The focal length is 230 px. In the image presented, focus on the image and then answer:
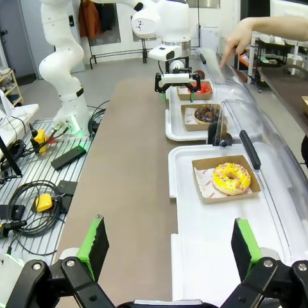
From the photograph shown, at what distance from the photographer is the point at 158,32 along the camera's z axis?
1.998ft

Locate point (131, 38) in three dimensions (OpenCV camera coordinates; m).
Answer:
(-0.401, -2.057, 3.798)

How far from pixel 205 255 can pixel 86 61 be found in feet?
13.485

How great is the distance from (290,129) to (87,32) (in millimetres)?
3482

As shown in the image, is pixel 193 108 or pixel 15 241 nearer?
pixel 15 241

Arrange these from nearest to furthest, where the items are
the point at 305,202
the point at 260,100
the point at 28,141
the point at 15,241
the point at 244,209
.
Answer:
the point at 305,202
the point at 244,209
the point at 15,241
the point at 28,141
the point at 260,100

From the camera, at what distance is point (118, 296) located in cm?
37.6

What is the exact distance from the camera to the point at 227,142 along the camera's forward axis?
61.3 cm

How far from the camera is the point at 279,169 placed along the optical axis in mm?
352

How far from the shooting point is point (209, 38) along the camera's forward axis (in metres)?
3.678

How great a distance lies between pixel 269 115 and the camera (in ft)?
7.810

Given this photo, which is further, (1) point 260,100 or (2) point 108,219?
(1) point 260,100

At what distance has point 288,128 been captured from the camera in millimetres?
2173

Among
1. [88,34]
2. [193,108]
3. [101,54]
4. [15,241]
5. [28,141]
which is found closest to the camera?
[15,241]

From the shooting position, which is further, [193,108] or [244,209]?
[193,108]

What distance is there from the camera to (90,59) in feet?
12.708

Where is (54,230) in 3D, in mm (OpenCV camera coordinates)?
(-321, 244, 672)

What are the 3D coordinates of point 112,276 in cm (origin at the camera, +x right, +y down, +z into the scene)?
(-8.3, 24.1, 41.1)

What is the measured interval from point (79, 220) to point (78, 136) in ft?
1.944

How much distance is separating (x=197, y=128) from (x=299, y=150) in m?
1.707

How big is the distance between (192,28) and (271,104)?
2.169 metres

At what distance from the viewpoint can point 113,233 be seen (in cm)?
49.0

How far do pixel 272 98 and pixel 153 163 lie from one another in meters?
2.657
